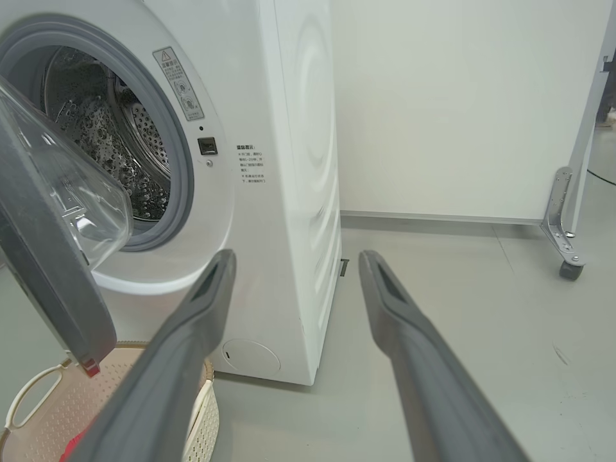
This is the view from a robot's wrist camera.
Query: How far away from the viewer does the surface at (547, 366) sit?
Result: ~60cm
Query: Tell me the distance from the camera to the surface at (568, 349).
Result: ~63cm
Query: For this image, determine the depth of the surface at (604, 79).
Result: ~74cm
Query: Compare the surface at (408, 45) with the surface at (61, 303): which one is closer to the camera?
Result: the surface at (61, 303)
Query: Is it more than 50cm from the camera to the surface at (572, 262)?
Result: yes
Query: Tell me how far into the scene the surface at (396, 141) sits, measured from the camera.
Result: ~91cm
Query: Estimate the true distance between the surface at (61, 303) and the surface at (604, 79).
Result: ~107cm
